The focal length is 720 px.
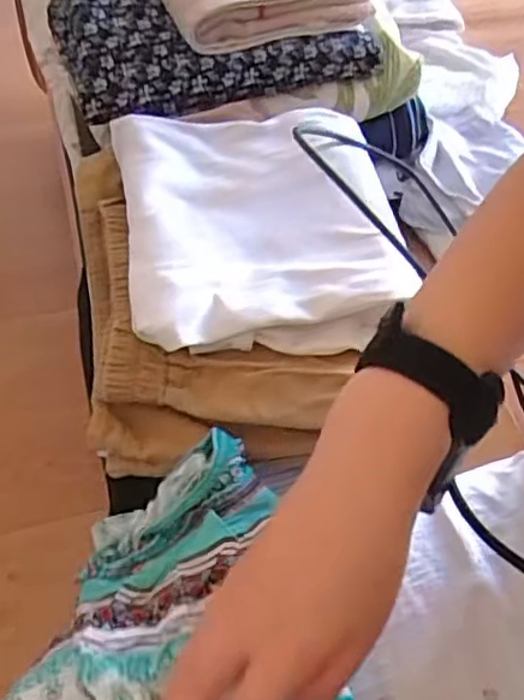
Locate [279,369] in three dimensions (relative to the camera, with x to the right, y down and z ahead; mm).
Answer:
(11, 12, 444)

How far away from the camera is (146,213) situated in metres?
0.48

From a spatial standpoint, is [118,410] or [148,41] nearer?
[118,410]

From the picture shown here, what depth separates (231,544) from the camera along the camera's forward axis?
0.40 meters

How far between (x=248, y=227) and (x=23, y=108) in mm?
1377

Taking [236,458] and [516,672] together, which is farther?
[236,458]

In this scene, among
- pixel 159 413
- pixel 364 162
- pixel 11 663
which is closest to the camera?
pixel 159 413

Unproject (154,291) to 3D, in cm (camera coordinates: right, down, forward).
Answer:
(-6.5, -3.6, 44.2)

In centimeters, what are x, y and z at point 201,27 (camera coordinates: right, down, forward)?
(-4.4, -23.9, 52.6)

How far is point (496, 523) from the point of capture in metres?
0.40

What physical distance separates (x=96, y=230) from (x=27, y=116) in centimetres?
124.8

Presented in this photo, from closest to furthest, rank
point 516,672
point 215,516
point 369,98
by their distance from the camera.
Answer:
point 516,672
point 215,516
point 369,98

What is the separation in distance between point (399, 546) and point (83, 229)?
1.144ft

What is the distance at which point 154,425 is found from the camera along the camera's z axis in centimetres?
45.1

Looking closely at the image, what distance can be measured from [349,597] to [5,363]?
0.97 metres

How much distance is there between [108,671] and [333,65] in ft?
1.50

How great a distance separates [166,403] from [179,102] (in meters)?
0.25

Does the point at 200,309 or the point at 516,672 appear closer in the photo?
the point at 516,672

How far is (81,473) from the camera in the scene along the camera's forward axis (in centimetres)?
101.4

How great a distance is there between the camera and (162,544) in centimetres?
40.5

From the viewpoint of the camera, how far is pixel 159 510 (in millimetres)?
422

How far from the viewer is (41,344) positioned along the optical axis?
1.18 meters

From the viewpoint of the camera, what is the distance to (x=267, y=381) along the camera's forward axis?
44.0cm
